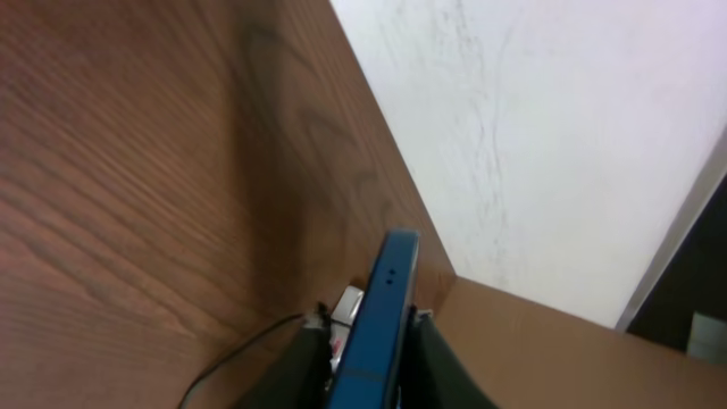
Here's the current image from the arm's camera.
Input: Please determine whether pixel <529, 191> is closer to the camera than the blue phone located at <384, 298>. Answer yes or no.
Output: No
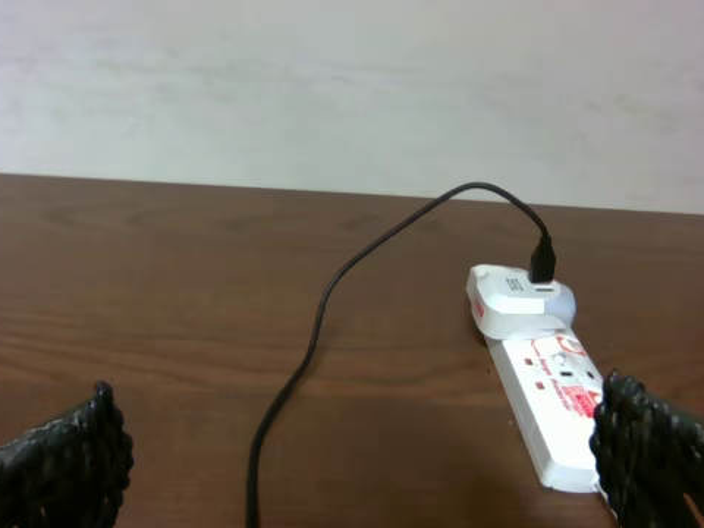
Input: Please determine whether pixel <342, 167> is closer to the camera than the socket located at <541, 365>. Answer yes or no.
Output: No
